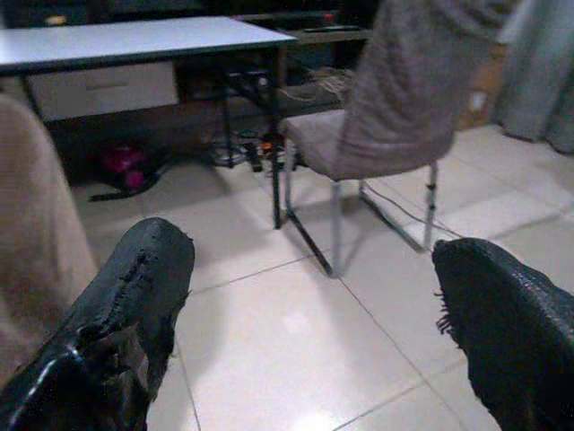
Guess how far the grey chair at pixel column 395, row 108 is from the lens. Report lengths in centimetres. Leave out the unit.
88.1

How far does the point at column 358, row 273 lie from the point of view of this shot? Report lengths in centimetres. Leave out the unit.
124.2

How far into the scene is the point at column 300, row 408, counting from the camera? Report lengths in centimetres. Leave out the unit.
87.9

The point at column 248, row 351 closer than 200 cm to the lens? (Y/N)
Y

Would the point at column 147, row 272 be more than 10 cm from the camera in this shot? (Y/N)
N

